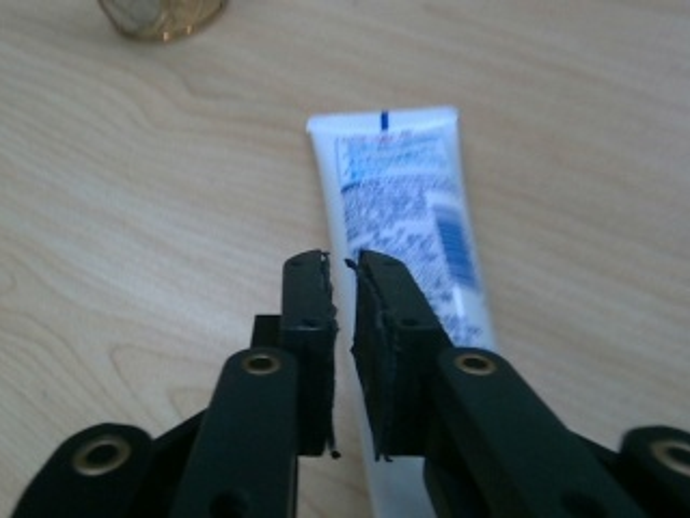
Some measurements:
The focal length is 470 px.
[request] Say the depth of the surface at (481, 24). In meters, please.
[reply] around 0.239m
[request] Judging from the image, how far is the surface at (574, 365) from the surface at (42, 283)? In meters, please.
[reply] around 0.191m
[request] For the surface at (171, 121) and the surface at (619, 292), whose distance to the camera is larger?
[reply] the surface at (171, 121)
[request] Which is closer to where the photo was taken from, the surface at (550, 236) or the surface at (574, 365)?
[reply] the surface at (574, 365)
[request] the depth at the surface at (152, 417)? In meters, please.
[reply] around 0.146m
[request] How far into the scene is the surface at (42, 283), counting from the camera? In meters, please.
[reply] around 0.171m
